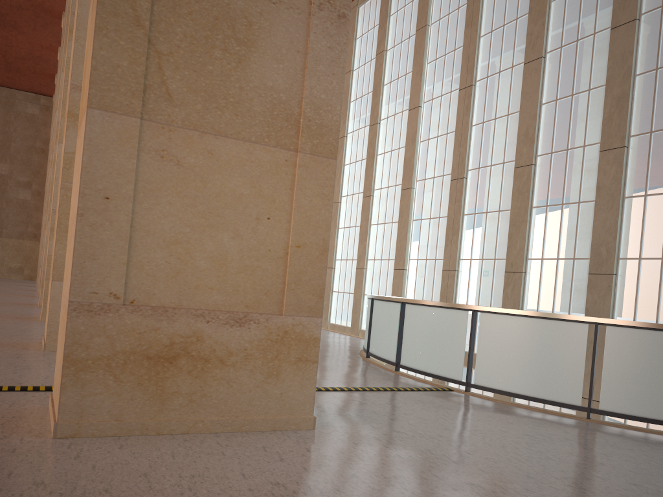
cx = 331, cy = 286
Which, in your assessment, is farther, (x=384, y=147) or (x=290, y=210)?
(x=384, y=147)

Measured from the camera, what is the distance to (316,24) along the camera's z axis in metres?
7.26

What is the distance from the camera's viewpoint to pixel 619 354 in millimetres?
9645

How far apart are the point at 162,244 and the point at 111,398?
1795 millimetres

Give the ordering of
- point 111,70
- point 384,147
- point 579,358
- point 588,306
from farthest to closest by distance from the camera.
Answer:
point 384,147, point 588,306, point 579,358, point 111,70

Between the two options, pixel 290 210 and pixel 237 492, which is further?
pixel 290 210

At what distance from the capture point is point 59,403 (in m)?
6.07

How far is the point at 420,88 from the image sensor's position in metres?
24.5

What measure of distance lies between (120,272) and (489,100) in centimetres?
1784

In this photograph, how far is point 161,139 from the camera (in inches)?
255

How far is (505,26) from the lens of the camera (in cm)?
2037

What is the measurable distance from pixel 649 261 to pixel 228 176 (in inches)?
490

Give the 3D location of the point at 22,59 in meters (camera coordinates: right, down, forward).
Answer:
(-23.96, -17.57, 44.49)

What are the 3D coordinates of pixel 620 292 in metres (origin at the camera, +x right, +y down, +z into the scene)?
(7.83, 0.18, 15.53)

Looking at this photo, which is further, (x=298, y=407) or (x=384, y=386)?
(x=384, y=386)

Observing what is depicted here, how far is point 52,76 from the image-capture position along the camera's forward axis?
47.9 m

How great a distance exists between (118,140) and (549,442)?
672cm

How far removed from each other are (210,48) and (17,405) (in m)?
5.03

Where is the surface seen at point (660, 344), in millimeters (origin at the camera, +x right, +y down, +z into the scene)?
(5370, 957, 9363)

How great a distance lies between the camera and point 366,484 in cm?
550

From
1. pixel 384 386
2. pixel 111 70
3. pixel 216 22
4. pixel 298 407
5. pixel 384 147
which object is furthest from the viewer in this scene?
pixel 384 147

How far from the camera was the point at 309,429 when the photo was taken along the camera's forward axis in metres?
7.40

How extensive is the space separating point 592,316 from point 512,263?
3517mm
